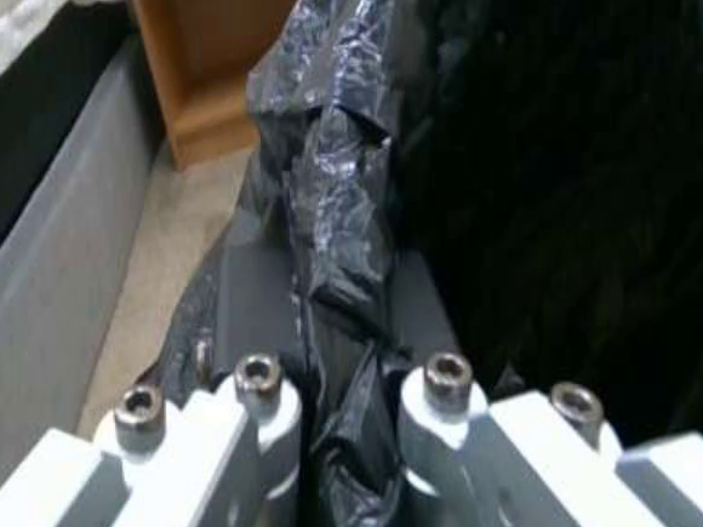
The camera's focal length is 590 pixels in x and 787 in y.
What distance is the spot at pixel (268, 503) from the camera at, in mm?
90
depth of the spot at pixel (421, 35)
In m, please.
0.12
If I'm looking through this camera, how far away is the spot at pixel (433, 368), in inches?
4
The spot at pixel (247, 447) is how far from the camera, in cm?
8
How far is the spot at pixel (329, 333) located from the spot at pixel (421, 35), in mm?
48
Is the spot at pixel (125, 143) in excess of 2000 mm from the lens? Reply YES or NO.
NO
